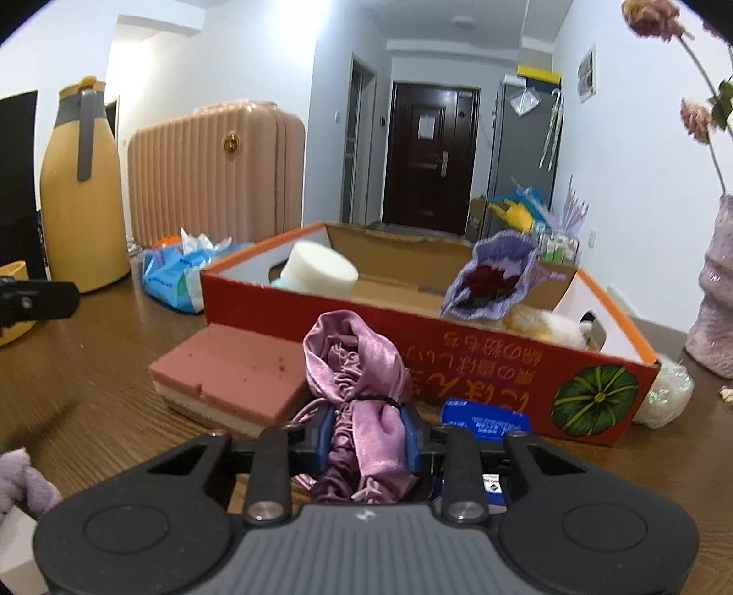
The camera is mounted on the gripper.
The straight-line distance between the white foam round at pixel (318,272) and the red cardboard box at pixel (481,362) is 6 inches.
The straight-line distance between the pink satin scrunchie cloth at pixel (355,365) and the plush toy at pixel (550,327) is 7 inches.
The straight-line distance between point (327,431) and the small blue packet at pixel (485,419) is 4 inches.
The straight-line distance between the pink sponge block at pixel (229,375) and the purple pouch at pixel (494,281) is 7 inches.
The straight-line distance between point (160,95) and point (140,274) is 143 inches.
The straight-line distance between point (391,117) and point (509,419) is 189 inches.
The pink satin scrunchie cloth at pixel (355,365) lies at roughly 6 inches from the camera.
